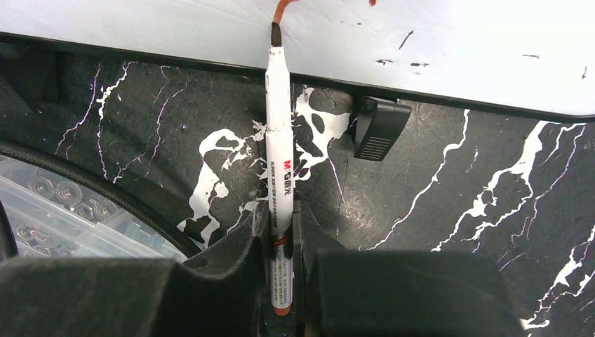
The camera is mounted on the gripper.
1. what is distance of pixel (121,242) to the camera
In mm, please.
124 millimetres
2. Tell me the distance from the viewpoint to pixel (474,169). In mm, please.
150 millimetres
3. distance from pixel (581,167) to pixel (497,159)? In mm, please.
42 millimetres
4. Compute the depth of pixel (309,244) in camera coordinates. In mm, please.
88 millimetres
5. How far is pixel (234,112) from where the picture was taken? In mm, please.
145 millimetres
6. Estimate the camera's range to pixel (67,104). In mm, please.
145 millimetres
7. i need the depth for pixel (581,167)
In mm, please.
149 millimetres
